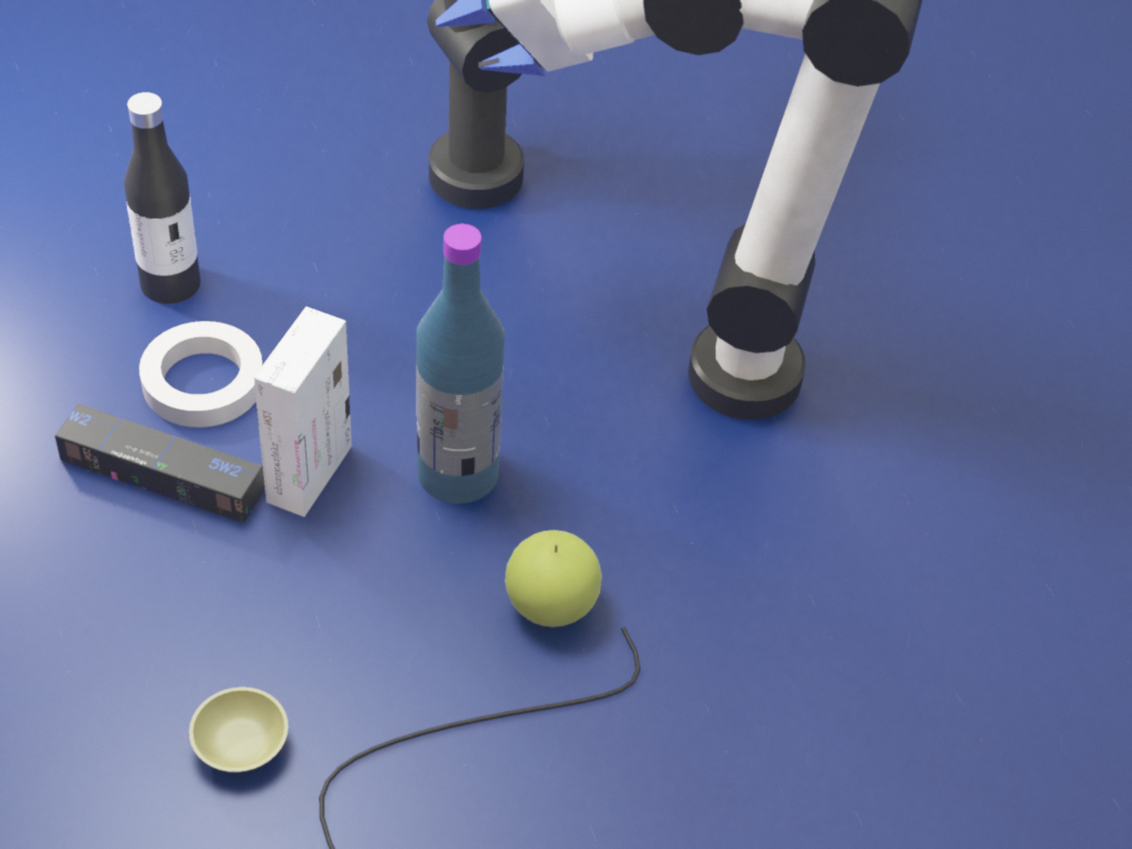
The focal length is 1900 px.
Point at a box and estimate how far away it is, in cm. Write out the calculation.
Position in the image: (160, 462)
Edge pixels: (60, 428), (259, 496)
Size in pixels = sqrt((259 - 60)^2 + (496 - 428)^2) = 210 px
True size ≈ 19.4 cm
Distance from the camera = focal length * true size / size in pixels = 1900 * 19.4 / 210 = 175.5 cm
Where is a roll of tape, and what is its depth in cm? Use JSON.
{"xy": [204, 404], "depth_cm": 177.3}
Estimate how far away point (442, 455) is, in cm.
169.4
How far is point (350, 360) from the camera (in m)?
1.851
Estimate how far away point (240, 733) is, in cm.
156.8
